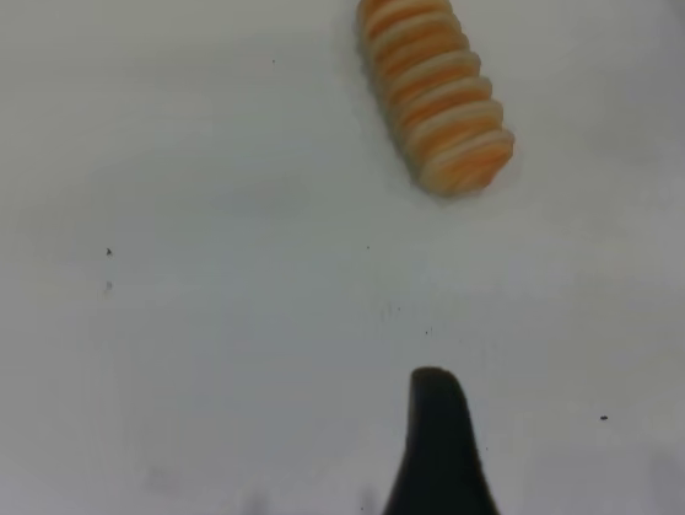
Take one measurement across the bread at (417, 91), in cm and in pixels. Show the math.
Real size ≈ 6.6 cm
Opposite edges: (381, 109), (479, 62)
Size in the image = √((479 - 381)² + (109 - 62)²) = 109 px
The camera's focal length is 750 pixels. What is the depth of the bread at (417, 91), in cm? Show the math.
Depth = focal length × real size / size in the image = 750 × 6.6 / 109 = 45.4 cm
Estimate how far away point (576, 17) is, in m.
0.522
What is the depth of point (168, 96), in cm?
48.7
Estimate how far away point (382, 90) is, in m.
0.476
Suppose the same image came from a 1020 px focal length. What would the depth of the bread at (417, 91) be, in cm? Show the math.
Depth = focal length × real size / size in the image = 1020 × 6.6 / 109 = 61.8 cm
